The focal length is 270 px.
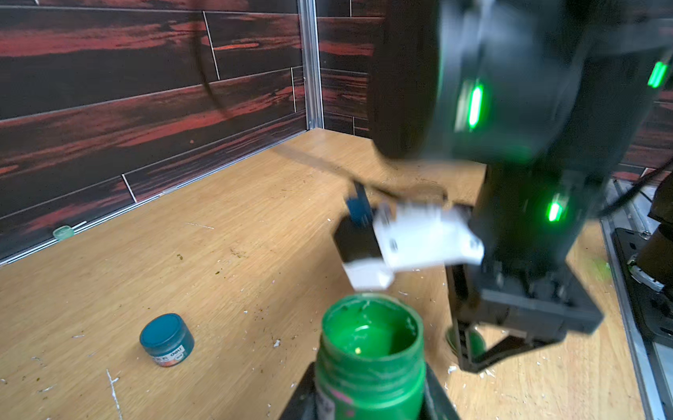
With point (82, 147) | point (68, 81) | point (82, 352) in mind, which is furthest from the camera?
point (82, 147)

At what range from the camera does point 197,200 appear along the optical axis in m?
0.50

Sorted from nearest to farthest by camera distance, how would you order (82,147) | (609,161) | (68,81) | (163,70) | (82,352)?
(609,161) → (82,352) → (68,81) → (82,147) → (163,70)

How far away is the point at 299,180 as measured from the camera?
550 millimetres

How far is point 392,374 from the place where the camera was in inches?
2.33

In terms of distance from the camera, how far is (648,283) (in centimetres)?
27.9

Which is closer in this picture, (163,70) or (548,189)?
(548,189)

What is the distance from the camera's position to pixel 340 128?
813 millimetres

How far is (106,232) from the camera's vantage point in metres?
0.43

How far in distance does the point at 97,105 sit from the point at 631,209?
0.89 m

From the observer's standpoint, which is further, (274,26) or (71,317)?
(274,26)

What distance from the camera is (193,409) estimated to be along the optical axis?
229 mm

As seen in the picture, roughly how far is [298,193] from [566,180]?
0.43m

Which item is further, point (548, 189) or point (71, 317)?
point (71, 317)

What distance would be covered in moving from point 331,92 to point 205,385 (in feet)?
2.33

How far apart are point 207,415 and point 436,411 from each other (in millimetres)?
237

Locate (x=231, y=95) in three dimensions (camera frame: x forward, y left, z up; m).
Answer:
(0.614, 0.222, 0.231)

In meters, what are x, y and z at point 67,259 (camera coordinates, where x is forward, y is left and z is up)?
(0.391, 0.354, -0.063)

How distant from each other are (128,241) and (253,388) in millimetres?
304

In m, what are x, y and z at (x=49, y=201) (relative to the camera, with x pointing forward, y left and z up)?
(0.436, 0.415, 0.011)

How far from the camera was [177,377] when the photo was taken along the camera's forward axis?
9.88 inches

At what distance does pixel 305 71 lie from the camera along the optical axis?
2.513ft

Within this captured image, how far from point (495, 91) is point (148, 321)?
1.194 ft
